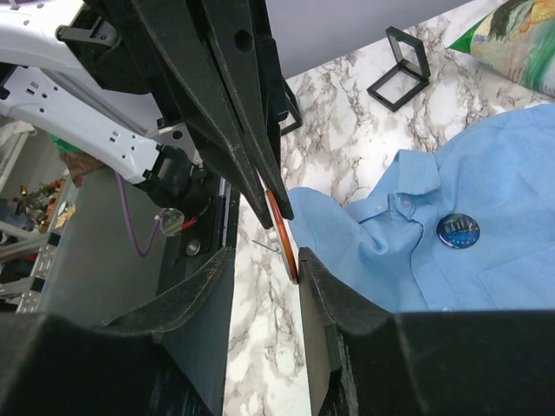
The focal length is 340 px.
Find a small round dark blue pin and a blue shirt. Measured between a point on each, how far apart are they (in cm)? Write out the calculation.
Small round dark blue pin: at (457, 229), depth ≈ 38.6 cm
Blue shirt: at (492, 175), depth ≈ 39.2 cm
Difference across the image ≈ 7.6 cm
Depth difference = 39.2 - 38.6 = 0.6 cm
Total distance = √(difference across the image² + depth difference²) = √(7.6² + 0.6²) = 7.6 cm
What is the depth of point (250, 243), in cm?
55.1
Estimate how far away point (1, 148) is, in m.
1.96
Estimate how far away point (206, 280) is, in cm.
10.5
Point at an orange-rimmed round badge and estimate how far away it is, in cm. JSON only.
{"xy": [286, 251], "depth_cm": 14.1}
